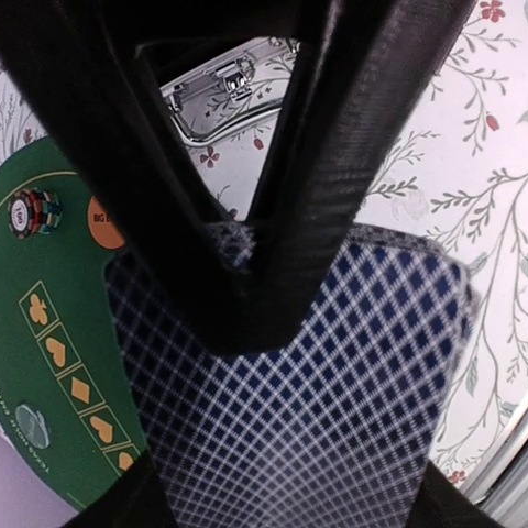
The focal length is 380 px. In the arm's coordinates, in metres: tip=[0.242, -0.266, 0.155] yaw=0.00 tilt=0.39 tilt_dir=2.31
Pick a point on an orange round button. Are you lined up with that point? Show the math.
Orange round button: at (100, 235)
Spot straight below the gripper: (283, 448)
Offset right in the image ≈ -0.193 m
Offset up in the image ≈ 0.041 m
Image right, in the arm's axes = (cos(yaw), sin(yaw)) = (cos(0.00), sin(0.00)) = (1.000, 0.000)
Image up, in the arm's axes = (-sin(yaw), cos(yaw)) = (0.000, 1.000)
Move = offset right × image right + offset up × image up = -0.193 × (1.000, 0.000) + 0.041 × (0.000, 1.000) = (-0.193, 0.041) m
Goal = tip + move = (0.242, -0.266) + (-0.193, 0.041) = (0.049, -0.225) m
Length of the move = √((-0.193)² + 0.041²) = 0.197 m
Lined up (within 0.02 m)? 0.197 ≥ 0.02, so no
